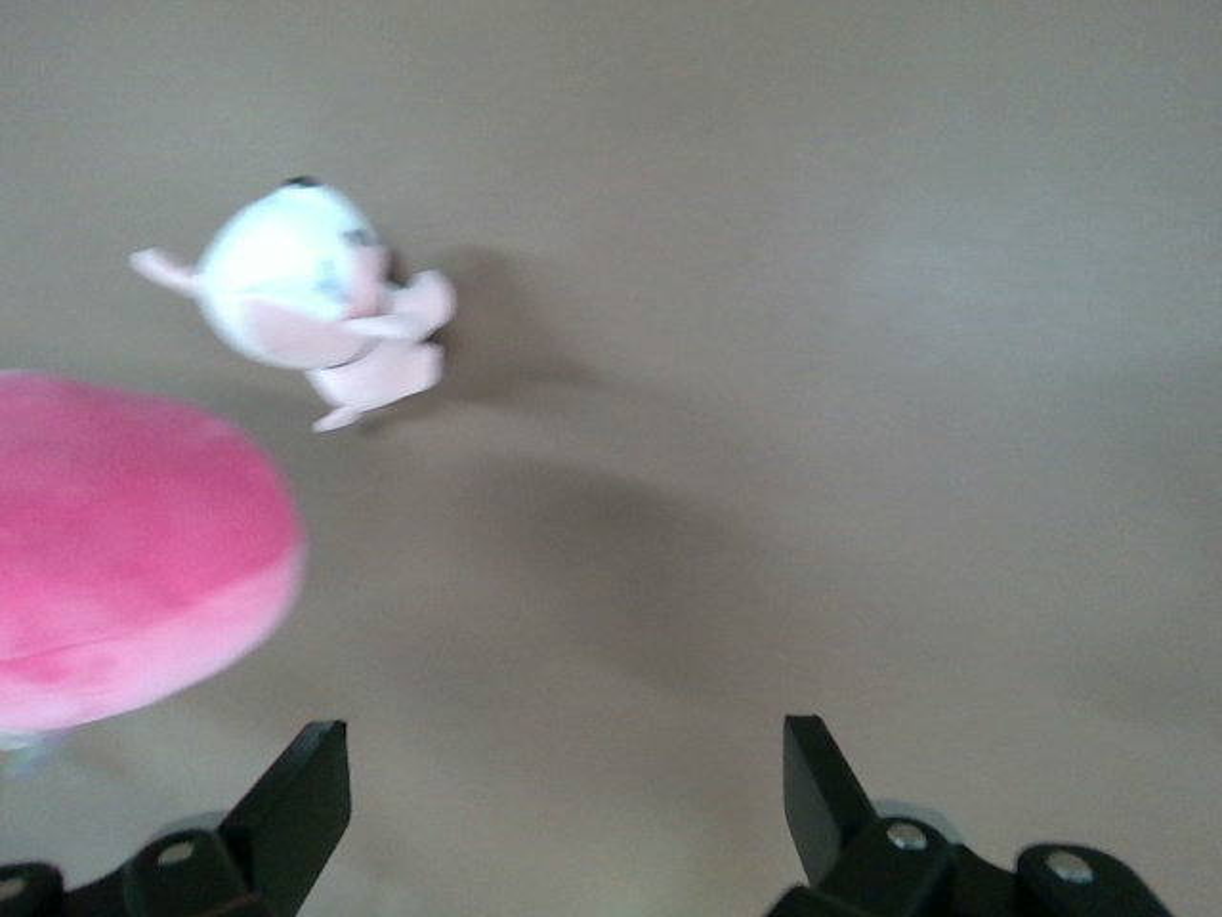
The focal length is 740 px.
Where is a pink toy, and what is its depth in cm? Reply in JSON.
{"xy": [155, 545], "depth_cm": 28.1}
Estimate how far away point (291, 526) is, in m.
0.34
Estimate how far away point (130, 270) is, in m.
0.63
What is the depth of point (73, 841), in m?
0.76
